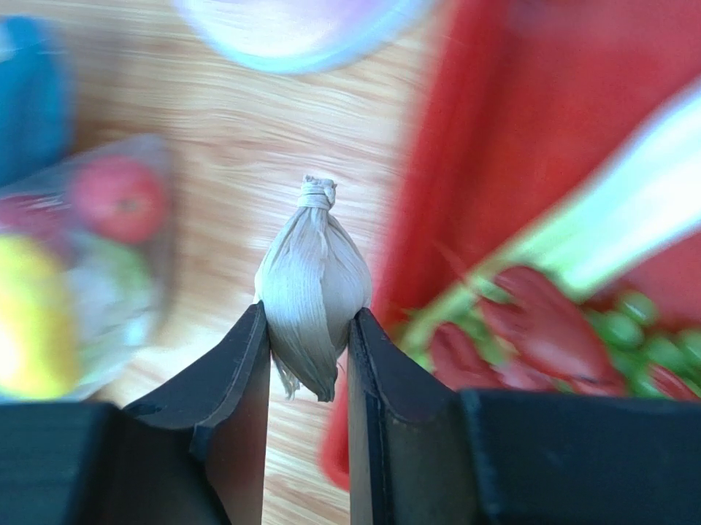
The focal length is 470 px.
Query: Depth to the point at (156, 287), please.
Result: ~42 cm
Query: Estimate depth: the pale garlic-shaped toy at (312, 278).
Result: ~13 cm
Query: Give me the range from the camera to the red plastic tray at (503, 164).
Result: ~33 cm
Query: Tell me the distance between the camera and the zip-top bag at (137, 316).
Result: ~40 cm
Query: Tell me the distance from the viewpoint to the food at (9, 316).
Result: ~30 cm
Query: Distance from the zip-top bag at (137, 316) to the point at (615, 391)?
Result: ~35 cm
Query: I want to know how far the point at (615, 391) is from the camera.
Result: ~27 cm
